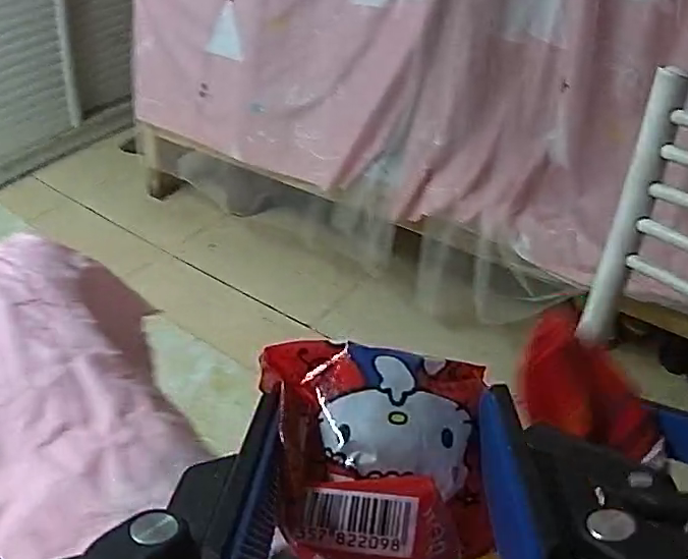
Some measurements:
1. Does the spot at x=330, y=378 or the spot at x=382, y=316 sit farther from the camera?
It would be the spot at x=382, y=316.
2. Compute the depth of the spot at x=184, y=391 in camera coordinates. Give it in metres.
Approximately 1.28m.
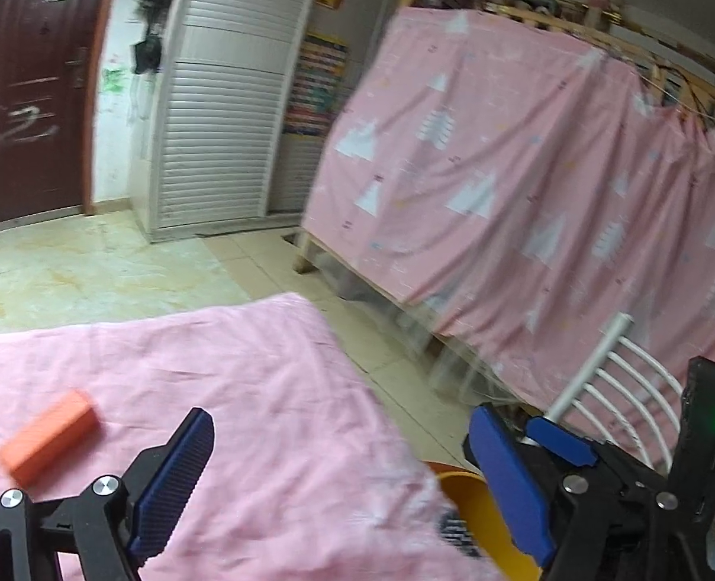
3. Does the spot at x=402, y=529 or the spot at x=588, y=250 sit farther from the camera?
It would be the spot at x=588, y=250.
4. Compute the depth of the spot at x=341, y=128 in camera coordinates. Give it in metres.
Approximately 1.62m.
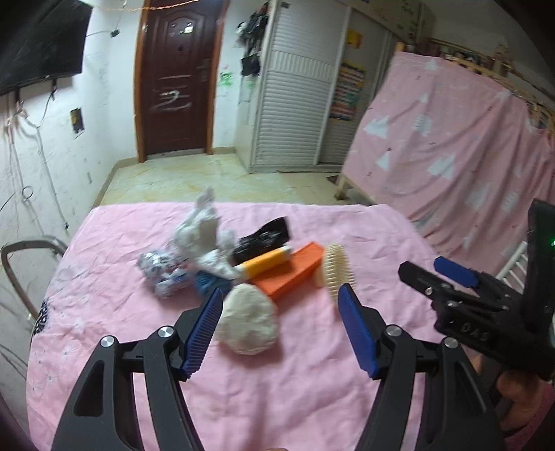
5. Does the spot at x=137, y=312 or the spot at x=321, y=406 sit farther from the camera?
It would be the spot at x=137, y=312.
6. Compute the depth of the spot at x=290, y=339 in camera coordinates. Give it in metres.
Approximately 0.17m.
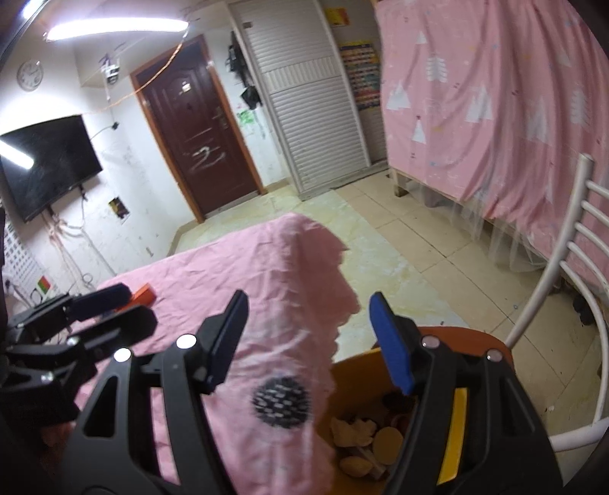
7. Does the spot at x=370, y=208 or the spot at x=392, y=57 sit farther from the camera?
It would be the spot at x=370, y=208.
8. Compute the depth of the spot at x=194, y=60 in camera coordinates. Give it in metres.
Approximately 1.70m.
